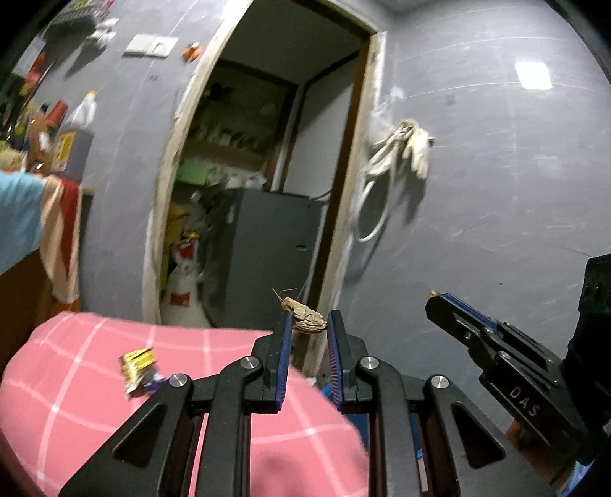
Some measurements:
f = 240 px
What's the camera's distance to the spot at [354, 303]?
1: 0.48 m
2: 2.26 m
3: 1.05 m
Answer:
3: 1.05 m
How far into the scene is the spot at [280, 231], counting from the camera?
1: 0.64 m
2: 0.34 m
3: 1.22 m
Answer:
3: 1.22 m
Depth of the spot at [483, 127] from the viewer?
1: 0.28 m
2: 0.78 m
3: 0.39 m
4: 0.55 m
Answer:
4: 0.55 m
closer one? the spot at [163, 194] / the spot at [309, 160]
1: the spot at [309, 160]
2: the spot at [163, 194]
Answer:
2: the spot at [163, 194]
